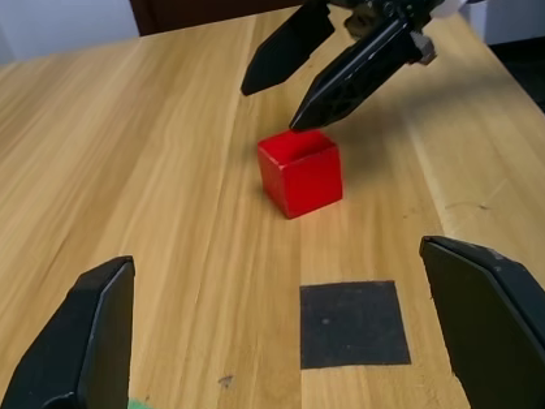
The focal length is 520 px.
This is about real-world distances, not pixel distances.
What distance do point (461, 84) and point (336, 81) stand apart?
204mm

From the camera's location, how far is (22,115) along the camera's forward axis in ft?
1.86

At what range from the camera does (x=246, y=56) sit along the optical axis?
1.960ft

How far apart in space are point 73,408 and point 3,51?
2.13 metres

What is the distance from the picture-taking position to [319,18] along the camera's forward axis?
351 mm

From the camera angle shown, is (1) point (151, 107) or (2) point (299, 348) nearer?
(2) point (299, 348)

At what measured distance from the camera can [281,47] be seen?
1.161ft

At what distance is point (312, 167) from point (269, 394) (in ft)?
0.48

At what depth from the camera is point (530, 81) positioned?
179.5cm

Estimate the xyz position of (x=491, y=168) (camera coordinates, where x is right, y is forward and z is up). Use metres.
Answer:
(0.140, 0.349, 0.022)

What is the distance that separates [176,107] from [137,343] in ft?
0.99

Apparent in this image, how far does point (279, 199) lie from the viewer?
0.34 metres

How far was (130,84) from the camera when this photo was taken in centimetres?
59.0

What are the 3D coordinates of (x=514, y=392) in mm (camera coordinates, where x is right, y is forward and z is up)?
(40, 87, -31)

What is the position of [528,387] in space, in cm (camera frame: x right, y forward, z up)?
(4.0, 8.2, -2.9)

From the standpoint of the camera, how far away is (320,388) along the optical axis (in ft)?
0.74

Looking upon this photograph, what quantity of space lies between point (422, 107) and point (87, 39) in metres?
1.76

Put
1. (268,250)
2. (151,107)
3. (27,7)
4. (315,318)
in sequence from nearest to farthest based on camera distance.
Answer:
(315,318) → (268,250) → (151,107) → (27,7)

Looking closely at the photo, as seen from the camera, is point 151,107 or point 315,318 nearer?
point 315,318

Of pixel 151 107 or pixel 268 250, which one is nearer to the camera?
pixel 268 250

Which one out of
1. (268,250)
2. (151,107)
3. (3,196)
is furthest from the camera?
(151,107)

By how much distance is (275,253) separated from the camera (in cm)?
30.8
